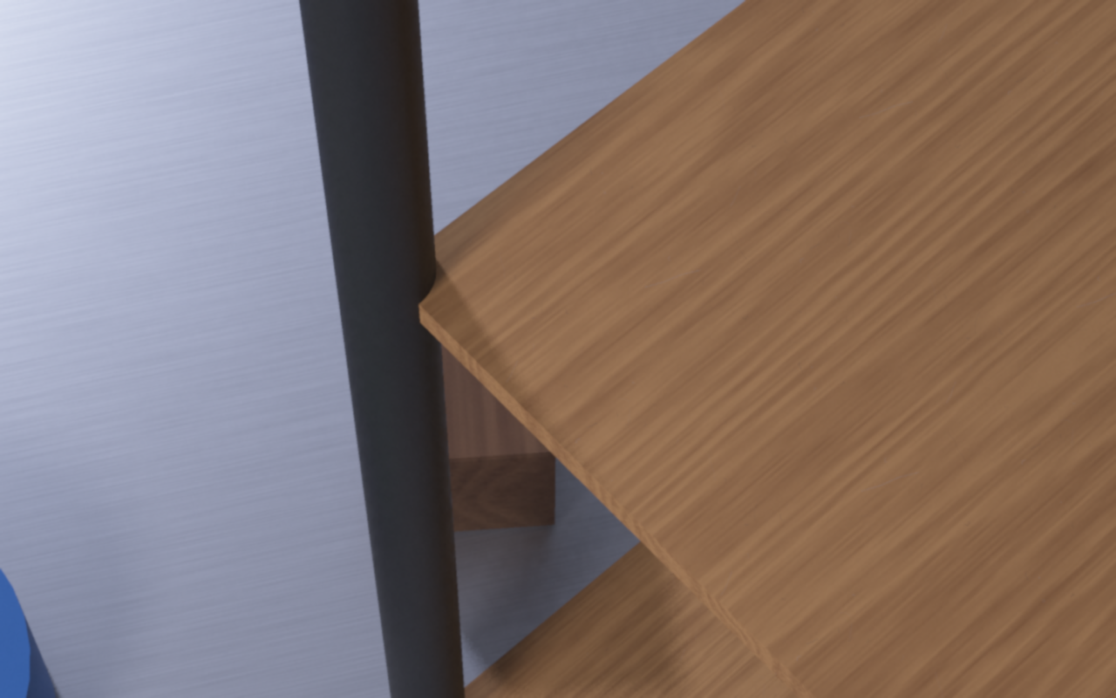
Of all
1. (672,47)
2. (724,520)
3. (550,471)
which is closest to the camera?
(724,520)

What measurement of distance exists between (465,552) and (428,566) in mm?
139

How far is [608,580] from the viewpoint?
0.756 metres

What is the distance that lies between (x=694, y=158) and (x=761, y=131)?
0.015 meters

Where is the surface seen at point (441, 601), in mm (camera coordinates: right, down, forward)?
(-28, 61, 650)

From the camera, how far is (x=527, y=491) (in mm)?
751

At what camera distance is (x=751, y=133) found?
545mm

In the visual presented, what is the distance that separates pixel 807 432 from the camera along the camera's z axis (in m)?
0.512

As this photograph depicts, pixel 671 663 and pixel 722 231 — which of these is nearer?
pixel 722 231

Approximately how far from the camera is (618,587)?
75.5 centimetres

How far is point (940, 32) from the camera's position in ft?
1.828

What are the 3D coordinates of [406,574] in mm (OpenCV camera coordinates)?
(-35, 53, 630)

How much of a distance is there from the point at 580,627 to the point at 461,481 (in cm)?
5.3

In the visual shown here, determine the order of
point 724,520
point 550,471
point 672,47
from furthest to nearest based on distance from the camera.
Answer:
point 672,47 → point 550,471 → point 724,520

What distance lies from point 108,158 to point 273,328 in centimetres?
8.1

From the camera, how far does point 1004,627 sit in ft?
1.617

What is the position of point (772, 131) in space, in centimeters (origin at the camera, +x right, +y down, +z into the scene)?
(4.3, -4.4, 54.5)

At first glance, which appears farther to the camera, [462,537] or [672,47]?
[672,47]

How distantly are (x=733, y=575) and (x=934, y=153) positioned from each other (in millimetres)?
102

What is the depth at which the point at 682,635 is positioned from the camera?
0.748 m

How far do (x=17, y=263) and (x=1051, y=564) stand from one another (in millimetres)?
410

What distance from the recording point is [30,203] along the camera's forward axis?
82.4 centimetres
